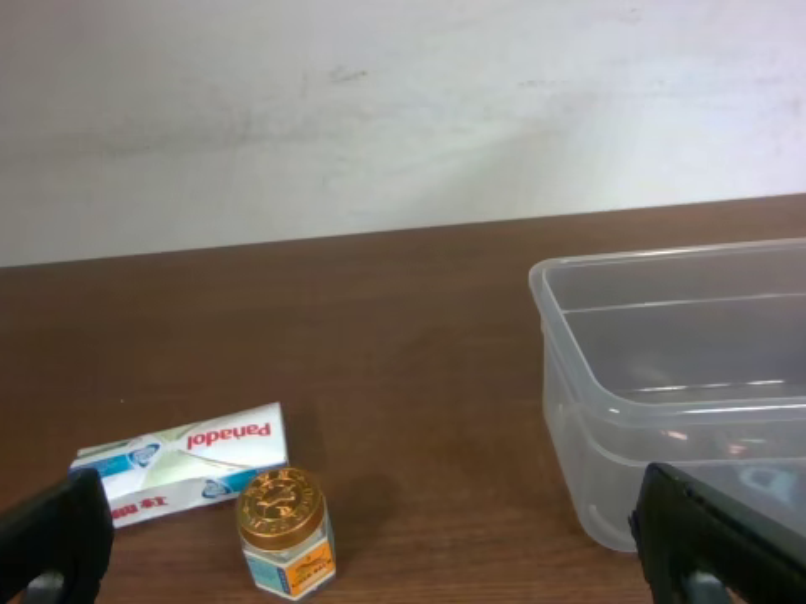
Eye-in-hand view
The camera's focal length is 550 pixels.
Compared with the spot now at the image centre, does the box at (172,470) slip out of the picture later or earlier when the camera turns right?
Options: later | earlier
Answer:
earlier
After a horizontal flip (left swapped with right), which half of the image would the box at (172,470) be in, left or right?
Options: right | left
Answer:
right
